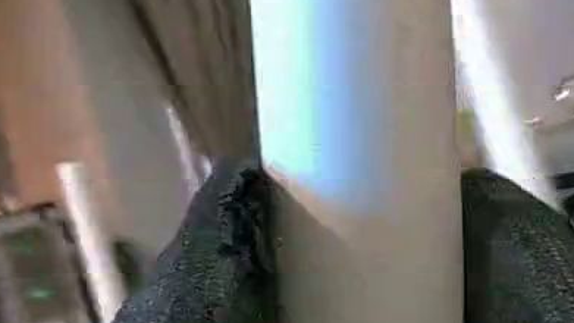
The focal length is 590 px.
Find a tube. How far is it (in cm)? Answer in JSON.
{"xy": [357, 72], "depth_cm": 8.6}
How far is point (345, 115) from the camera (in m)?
0.086
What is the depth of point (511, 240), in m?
0.083
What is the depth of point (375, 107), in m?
0.086
